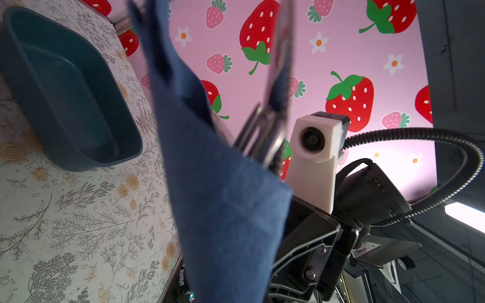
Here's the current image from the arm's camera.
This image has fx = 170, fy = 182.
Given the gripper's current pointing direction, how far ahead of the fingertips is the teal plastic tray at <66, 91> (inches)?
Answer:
about 11.8 inches
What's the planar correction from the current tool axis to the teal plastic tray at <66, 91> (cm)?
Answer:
left 33.1 centimeters, up 5.0 centimeters
